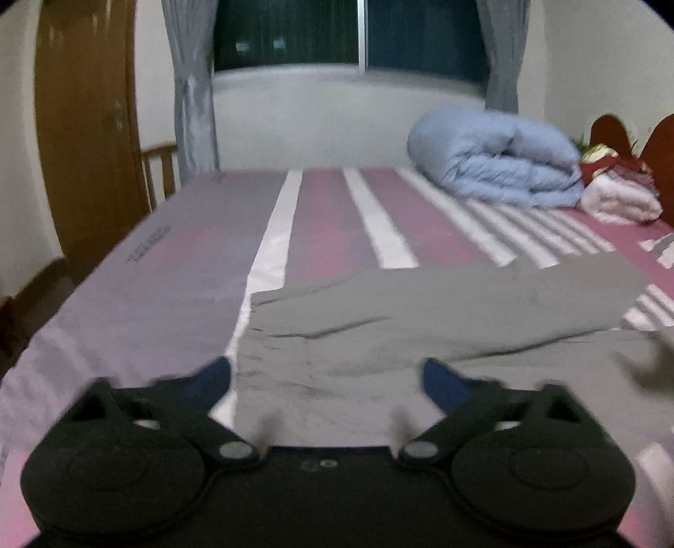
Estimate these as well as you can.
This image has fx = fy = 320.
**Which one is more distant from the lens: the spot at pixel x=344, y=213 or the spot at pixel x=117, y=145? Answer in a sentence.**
The spot at pixel x=117, y=145 is more distant.

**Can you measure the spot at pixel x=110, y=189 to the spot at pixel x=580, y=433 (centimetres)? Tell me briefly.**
Roughly 196.7cm in a straight line.

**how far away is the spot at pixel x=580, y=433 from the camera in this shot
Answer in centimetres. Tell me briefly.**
About 5.2cm.

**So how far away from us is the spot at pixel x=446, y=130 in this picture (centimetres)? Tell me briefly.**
Close to 81.9cm.

